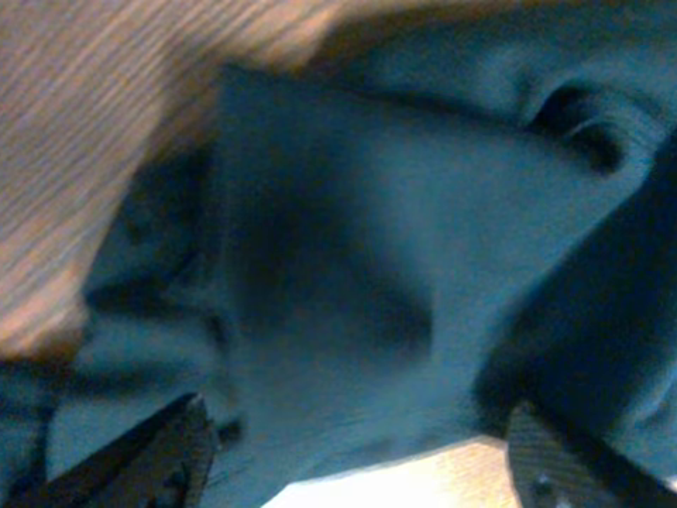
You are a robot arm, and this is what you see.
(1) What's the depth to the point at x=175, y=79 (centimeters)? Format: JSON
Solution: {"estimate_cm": 12.6}
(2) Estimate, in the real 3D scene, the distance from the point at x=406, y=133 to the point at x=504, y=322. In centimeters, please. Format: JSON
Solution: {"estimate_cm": 5.7}
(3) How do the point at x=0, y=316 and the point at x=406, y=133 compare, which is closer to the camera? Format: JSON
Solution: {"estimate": "point at x=406, y=133"}
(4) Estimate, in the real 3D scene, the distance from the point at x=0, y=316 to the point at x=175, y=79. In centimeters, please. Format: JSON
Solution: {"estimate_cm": 11.1}
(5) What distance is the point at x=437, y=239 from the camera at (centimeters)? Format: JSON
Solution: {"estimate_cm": 10.8}
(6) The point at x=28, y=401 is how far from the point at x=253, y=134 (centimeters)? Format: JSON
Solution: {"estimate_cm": 13.8}
